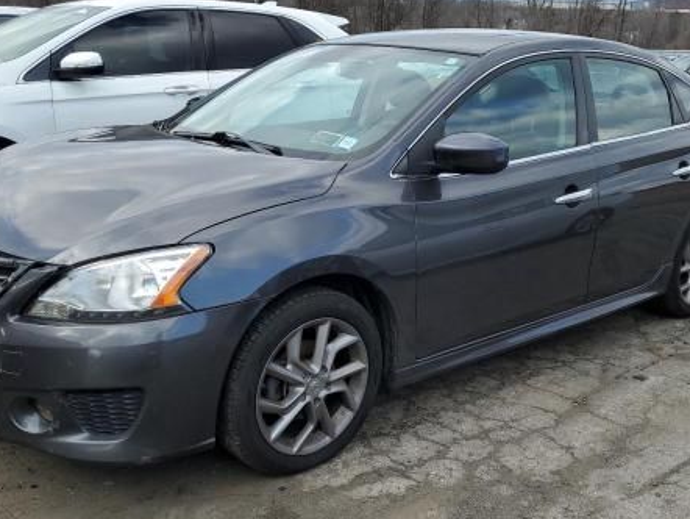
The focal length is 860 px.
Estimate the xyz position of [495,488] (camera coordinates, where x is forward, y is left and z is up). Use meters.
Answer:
(3.21, -0.57, -0.86)

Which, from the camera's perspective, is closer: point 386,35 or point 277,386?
point 277,386

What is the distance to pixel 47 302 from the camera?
280 centimetres

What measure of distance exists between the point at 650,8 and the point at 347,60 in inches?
1752

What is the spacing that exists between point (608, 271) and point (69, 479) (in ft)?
9.00

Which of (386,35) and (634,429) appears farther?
(386,35)

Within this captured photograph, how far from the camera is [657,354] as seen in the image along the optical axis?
467cm

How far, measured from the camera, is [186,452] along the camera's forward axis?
295 cm

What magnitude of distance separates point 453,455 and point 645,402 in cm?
115

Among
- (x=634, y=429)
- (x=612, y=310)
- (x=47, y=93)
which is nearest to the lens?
(x=634, y=429)

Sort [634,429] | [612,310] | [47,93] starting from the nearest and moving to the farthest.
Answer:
[634,429] < [612,310] < [47,93]

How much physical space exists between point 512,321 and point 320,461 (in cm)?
118

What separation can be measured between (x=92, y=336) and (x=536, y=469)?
1770 millimetres

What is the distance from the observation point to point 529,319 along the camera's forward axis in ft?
13.2

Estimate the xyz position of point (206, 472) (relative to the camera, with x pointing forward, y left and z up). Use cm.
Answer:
(327, 52, -81)

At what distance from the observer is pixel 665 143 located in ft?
15.2

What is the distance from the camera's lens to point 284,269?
117 inches

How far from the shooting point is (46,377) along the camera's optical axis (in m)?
2.77

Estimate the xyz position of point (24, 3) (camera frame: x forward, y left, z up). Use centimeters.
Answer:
(3388, 1246, 992)

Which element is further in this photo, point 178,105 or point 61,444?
point 178,105

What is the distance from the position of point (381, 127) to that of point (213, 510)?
65.3 inches

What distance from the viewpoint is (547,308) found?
161 inches

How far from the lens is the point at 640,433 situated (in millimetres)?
3713
